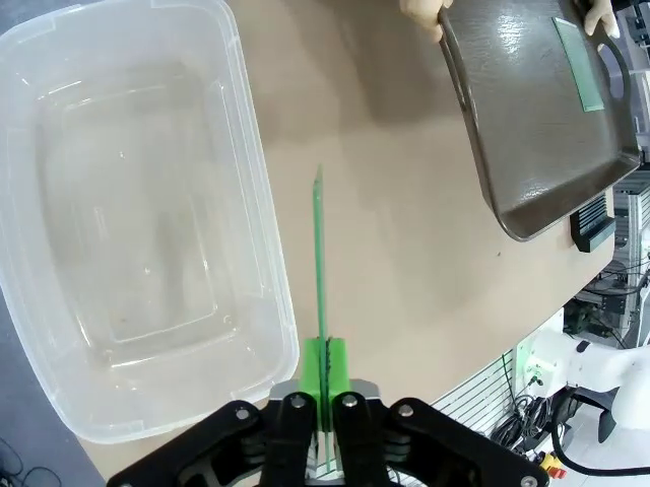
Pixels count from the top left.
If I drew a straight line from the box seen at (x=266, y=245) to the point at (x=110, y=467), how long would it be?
12.8 inches.

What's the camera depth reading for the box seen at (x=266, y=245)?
10.6 inches.

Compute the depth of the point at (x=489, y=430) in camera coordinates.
32.5 inches.

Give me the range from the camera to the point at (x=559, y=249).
24.8 inches.

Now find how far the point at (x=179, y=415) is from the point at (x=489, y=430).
34.5 inches.

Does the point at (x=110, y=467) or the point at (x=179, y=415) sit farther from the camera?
The point at (x=110, y=467).

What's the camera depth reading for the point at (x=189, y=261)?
13.1 inches.

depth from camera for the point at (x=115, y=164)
11.5 inches.

